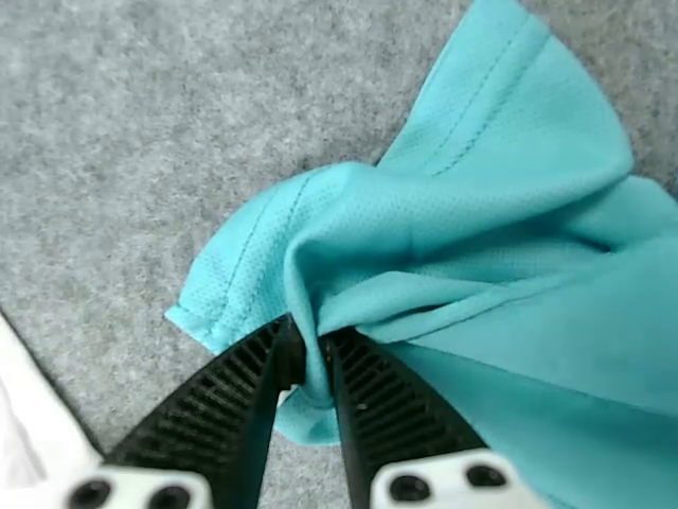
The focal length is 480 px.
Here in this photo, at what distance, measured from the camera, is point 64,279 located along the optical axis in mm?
157

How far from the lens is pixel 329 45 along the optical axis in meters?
0.14

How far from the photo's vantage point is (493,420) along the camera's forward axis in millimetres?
132

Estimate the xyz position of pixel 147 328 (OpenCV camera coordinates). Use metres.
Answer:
(-0.058, 0.026, 0.156)

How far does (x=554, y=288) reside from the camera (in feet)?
0.41

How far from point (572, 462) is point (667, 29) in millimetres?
120

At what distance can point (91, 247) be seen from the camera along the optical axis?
0.15 meters

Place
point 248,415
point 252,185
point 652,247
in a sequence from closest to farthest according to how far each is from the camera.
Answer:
point 248,415 < point 652,247 < point 252,185

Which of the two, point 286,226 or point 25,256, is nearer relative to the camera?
point 286,226

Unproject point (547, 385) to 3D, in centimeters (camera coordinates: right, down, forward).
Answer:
(5.9, 3.7, 12.9)

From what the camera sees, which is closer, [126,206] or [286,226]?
[286,226]

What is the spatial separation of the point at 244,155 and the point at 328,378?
7.1cm

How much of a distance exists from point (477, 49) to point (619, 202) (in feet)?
0.18

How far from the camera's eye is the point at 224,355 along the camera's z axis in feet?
0.35

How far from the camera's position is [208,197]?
0.487 ft

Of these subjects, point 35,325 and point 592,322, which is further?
point 35,325

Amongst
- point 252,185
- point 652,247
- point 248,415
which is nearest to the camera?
point 248,415

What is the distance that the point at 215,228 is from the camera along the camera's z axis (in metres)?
0.15

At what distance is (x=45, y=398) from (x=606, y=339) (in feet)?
0.56

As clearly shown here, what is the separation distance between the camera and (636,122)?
132mm

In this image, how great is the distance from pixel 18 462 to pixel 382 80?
0.17m

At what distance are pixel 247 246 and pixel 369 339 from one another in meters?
0.04

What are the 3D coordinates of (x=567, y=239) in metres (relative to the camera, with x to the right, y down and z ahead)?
(0.063, -0.002, 0.128)
